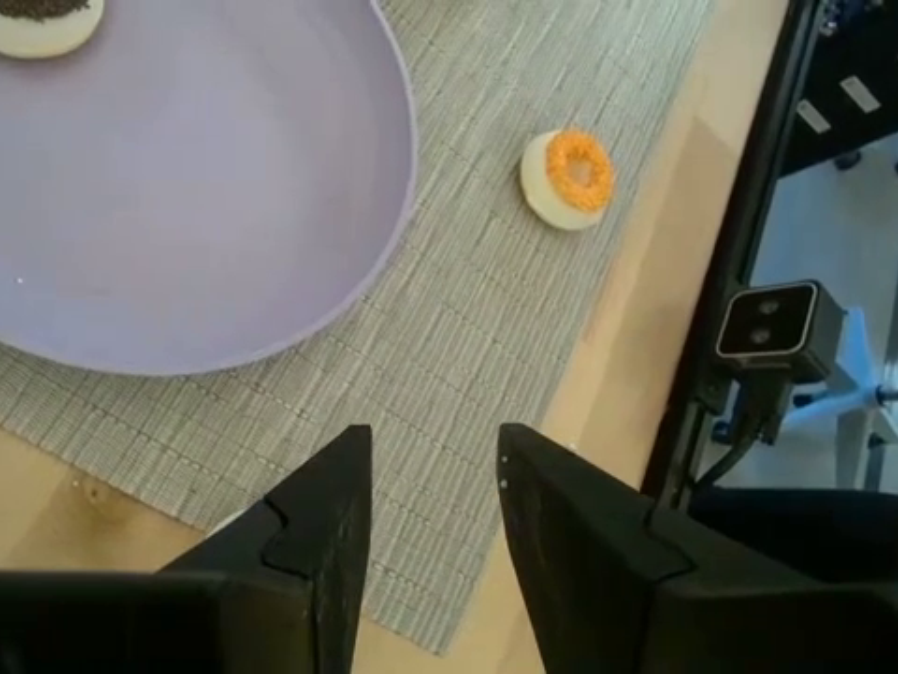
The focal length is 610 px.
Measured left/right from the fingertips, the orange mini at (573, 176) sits 3.4 inches right.
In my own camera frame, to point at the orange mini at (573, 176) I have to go up.
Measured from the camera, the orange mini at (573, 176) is 11.0 inches away.
